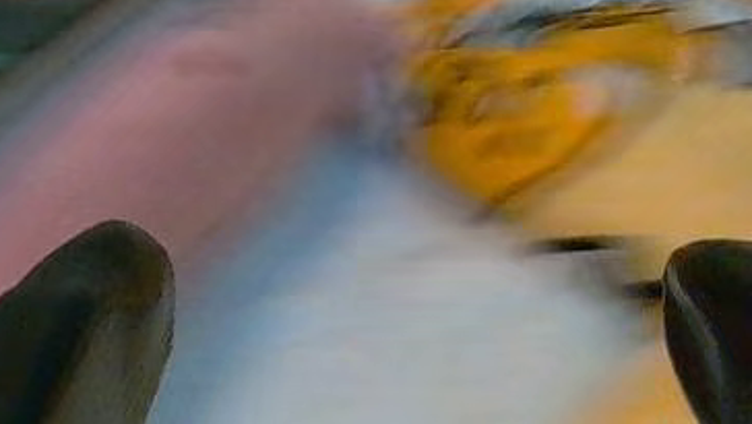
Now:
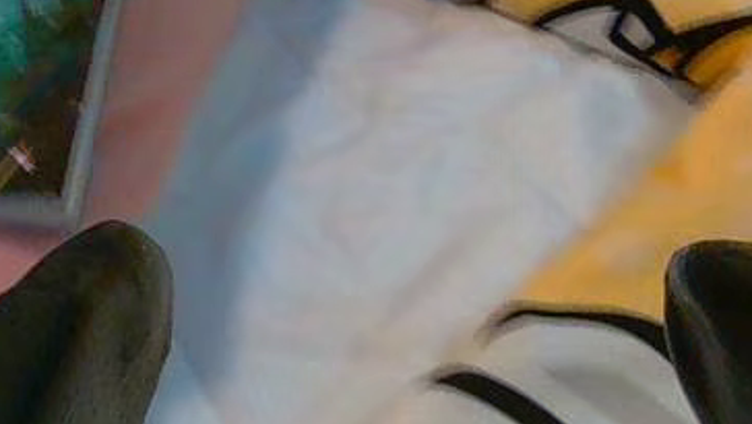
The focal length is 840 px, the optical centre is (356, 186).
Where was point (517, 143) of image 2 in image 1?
[496, 369]
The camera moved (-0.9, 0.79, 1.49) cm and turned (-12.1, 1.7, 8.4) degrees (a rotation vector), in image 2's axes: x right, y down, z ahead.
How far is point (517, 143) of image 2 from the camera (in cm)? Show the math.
In image 1: (496, 369)
Lens distortion: small
Corrected for the turn = (496, 369) rotated by (12.1, -1.7, -8.4) degrees = (480, 169)
Disparity in x = 480 - 517 = -37 px
Pixels from centre = 480 - 356 = 124 px
Depth = (focal length * move right - pixels from centre * move ahead) / disparity = (840 * (-0.9) - 124 * 1.49) / (-37) = (-756 - 184.76) / (-37) = -940.76 / (-37) = 25.4 cm
